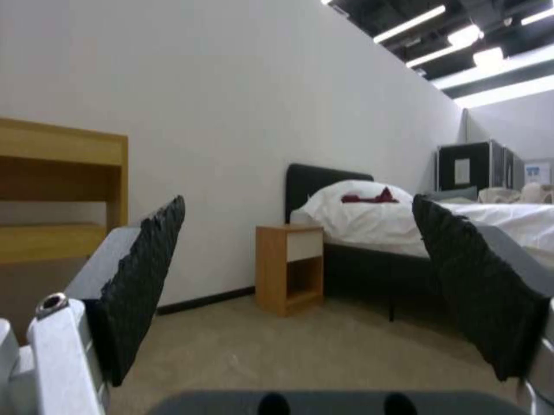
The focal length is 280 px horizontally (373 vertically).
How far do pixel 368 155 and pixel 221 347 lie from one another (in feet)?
8.024

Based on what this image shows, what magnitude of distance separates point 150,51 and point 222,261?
111.9 centimetres

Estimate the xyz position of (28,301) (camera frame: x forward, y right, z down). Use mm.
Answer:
(1339, -1195, 340)

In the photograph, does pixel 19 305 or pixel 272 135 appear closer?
pixel 19 305

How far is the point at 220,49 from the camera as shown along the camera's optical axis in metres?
1.998

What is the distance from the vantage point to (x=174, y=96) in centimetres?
179.2

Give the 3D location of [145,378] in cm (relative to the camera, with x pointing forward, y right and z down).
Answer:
(112.4, -53.5, 52.1)

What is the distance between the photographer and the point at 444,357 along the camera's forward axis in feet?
4.392

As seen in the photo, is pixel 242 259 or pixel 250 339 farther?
pixel 242 259

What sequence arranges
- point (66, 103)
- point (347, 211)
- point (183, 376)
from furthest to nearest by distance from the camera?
point (347, 211)
point (66, 103)
point (183, 376)

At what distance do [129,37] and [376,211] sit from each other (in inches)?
66.08

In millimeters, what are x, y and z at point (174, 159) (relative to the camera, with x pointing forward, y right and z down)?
(1795, -661, -225)

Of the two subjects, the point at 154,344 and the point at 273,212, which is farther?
the point at 273,212

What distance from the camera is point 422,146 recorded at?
4.151 metres

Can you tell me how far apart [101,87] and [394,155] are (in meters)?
3.223

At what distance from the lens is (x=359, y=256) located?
1874mm

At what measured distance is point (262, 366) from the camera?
123.2 cm

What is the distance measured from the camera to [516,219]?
49.44 inches

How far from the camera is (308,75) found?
8.417 feet

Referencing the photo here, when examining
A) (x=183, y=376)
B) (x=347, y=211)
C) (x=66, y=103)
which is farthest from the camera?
(x=347, y=211)

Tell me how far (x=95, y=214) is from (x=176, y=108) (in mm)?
670

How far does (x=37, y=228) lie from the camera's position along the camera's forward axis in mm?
988

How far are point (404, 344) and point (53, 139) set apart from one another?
169.9 centimetres
